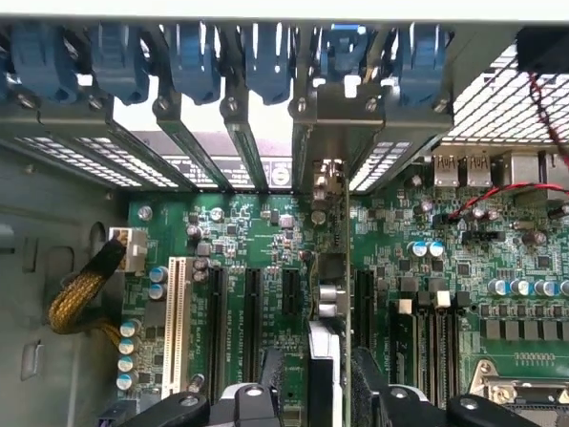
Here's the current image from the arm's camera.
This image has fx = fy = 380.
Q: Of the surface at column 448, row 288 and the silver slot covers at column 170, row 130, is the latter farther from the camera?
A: no
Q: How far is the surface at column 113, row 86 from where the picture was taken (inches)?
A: It's 4.0 in away.
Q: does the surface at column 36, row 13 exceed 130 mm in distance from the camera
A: no
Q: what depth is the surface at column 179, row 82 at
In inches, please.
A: Close to 4.0 in.
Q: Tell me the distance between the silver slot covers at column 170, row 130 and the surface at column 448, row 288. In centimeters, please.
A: 17.2 cm or so.
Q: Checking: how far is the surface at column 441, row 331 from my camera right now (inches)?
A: I'd say 8.0 in.
